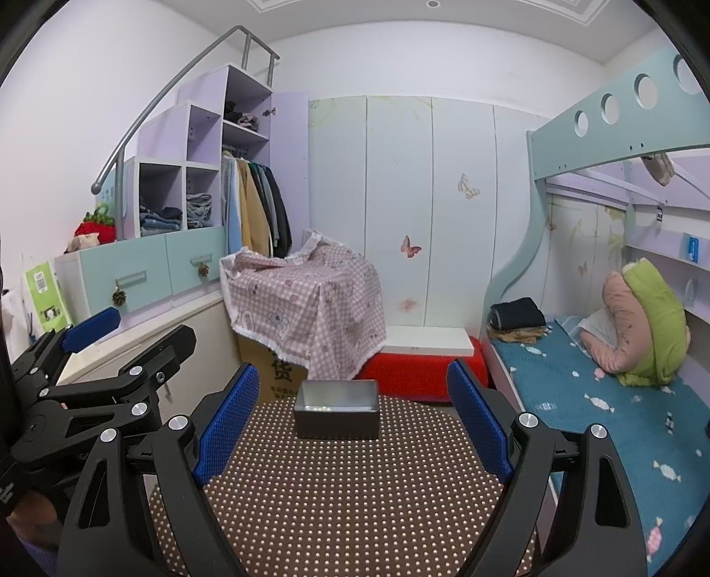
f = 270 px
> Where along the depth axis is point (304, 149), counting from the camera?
That's 59.4 in.
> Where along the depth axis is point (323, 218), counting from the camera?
That's 65.7 in.
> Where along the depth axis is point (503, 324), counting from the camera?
That's 52.0 in.
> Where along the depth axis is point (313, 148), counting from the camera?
That's 61.3 in.
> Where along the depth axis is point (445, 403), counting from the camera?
That's 58.5 in.
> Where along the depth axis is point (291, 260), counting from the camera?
That's 59.0 in.
